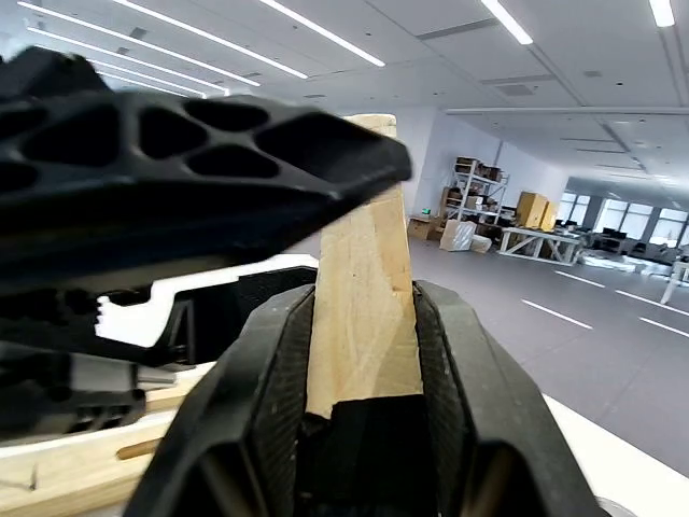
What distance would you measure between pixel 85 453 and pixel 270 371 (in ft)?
0.75

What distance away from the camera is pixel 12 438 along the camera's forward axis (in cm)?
9.6

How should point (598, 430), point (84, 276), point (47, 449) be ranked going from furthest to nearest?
point (598, 430), point (47, 449), point (84, 276)

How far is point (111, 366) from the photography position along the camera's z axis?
126mm

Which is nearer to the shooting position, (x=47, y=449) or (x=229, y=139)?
(x=229, y=139)

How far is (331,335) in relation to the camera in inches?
3.46

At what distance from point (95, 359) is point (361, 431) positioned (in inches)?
4.09

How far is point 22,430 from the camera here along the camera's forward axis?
0.10 meters

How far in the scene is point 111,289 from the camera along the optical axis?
0.07 meters

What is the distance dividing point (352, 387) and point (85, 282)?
6.1 cm

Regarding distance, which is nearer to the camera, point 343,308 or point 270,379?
point 270,379

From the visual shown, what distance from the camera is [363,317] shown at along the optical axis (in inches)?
3.49

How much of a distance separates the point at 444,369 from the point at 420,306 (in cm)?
2.4

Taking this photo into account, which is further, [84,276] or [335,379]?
[335,379]

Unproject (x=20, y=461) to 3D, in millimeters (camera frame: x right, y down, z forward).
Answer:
(-195, 109, 187)

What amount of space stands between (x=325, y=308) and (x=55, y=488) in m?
0.21

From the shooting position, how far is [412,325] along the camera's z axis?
88 mm

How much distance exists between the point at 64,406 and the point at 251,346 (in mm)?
83

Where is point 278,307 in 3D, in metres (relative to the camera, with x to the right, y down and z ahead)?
(-0.019, 0.008, 0.085)

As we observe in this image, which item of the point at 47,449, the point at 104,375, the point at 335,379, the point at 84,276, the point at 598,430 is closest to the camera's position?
the point at 84,276

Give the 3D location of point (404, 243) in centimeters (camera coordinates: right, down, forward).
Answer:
(1.6, -0.9, 9.9)

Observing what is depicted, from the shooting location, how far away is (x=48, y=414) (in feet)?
0.33

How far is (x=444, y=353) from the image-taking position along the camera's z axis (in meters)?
0.07
